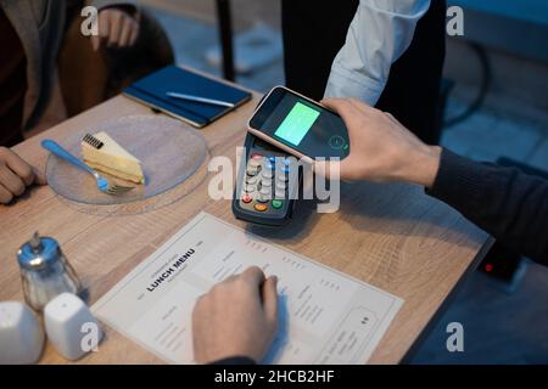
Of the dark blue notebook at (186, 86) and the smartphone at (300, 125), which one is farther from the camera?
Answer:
dark blue notebook
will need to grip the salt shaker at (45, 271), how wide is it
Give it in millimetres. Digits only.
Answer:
53
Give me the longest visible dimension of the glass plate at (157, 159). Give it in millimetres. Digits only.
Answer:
216
